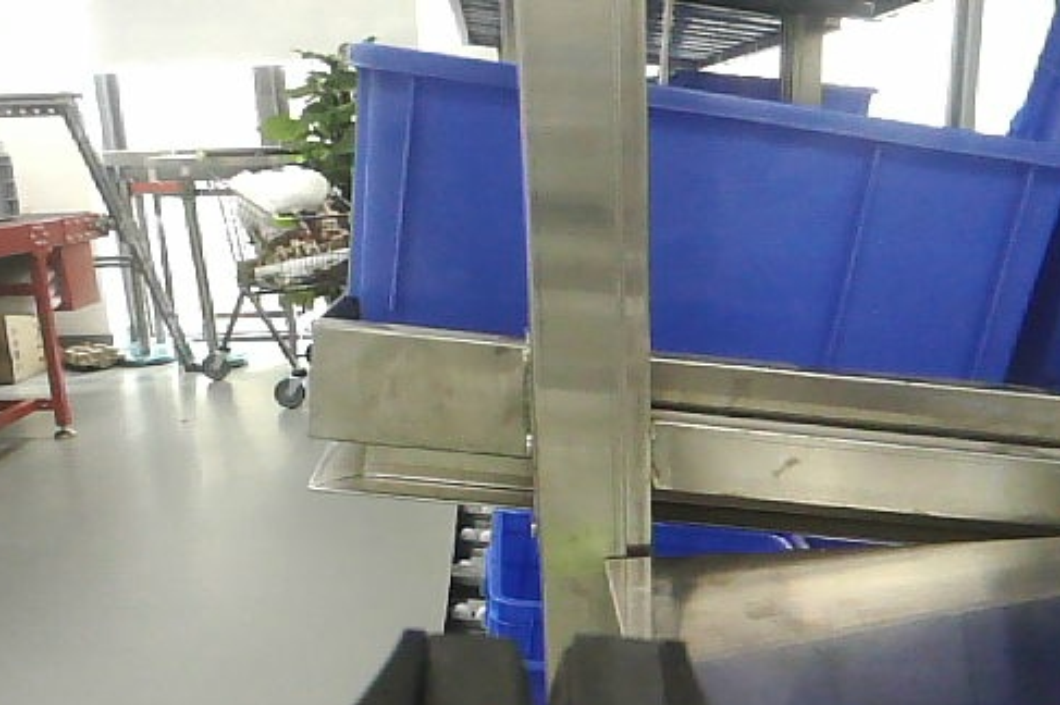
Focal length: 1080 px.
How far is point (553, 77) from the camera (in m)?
0.508
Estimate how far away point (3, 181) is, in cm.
318.9
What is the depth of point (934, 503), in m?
0.592
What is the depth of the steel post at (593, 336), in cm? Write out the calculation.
Actual span ≈ 6.1 cm
Edges: (530, 339), (650, 334)
Span in the image = sqrt((650 - 530)^2 + (339 - 334)^2) = 120 px
Depth = focal length * actual span / span in the image = 1080 * 6.1 / 120 = 54.9 cm
